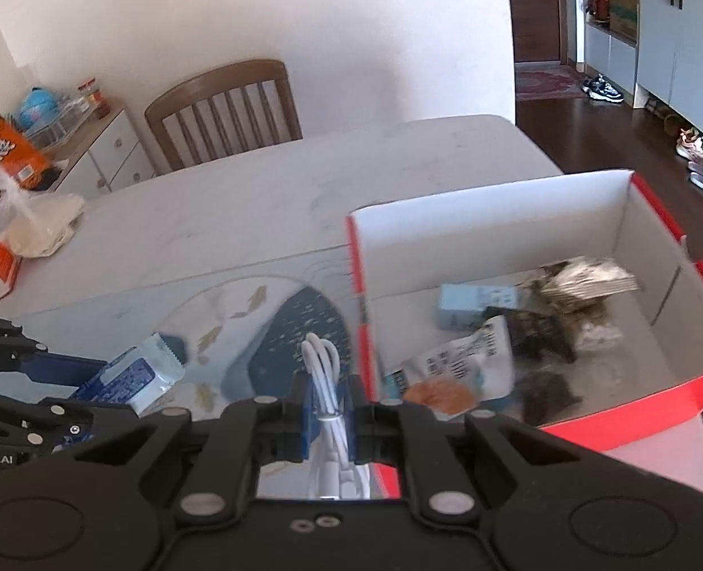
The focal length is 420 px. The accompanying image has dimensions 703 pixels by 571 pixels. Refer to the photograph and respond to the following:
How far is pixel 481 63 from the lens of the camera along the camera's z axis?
1.131 meters

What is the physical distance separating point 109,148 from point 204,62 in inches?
14.85

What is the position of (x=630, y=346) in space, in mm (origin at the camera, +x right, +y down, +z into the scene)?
(244, 55, 304)

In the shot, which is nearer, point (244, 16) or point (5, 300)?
point (5, 300)

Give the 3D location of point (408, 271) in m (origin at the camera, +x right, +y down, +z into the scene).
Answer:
(0.051, -0.012, 0.372)

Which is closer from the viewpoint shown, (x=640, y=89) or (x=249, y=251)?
(x=249, y=251)

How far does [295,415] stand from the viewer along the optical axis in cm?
9.7

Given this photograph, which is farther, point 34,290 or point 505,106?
point 505,106

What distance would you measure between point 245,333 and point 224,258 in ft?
0.416

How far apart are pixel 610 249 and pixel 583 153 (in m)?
1.696

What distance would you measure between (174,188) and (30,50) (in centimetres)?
97.0

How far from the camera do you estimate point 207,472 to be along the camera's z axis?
6.1 cm

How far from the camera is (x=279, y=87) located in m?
1.081

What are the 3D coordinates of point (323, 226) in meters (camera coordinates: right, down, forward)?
(-0.033, -0.068, 0.485)

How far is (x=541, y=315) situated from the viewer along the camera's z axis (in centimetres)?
31.0

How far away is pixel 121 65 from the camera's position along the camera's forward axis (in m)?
1.002

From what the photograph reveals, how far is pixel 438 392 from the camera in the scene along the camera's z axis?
0.299 m

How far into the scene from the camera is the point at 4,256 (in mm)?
538

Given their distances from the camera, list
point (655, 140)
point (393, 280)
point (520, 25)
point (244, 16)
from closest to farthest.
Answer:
point (393, 280)
point (244, 16)
point (655, 140)
point (520, 25)

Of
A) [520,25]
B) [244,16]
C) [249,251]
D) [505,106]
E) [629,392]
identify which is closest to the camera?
[629,392]

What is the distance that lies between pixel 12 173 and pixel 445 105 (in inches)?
48.43

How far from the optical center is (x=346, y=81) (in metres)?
1.157

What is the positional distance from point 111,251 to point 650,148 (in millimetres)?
2272
